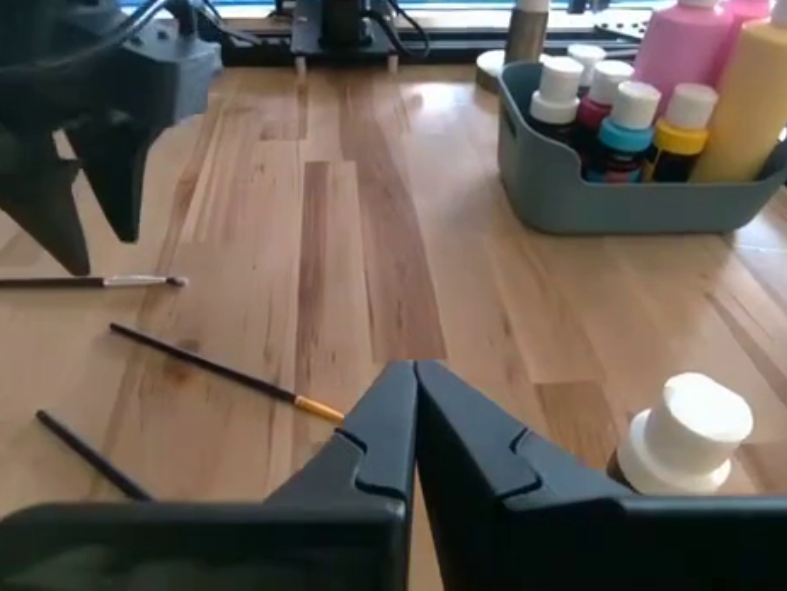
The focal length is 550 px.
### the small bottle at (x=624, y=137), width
approximately 0.033 m

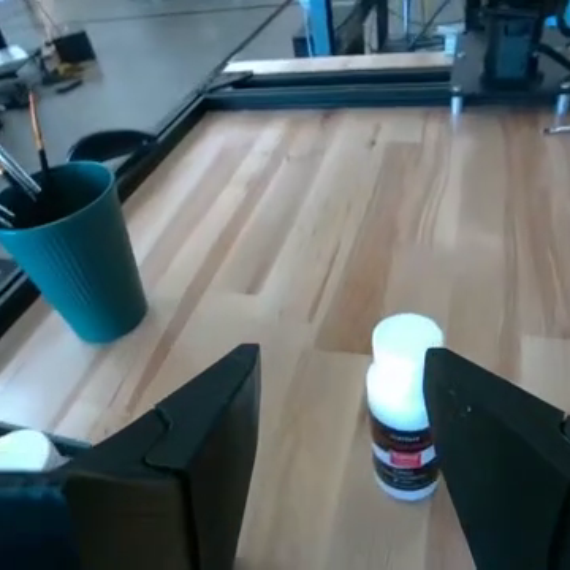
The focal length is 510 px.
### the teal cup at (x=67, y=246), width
approximately 0.064 m

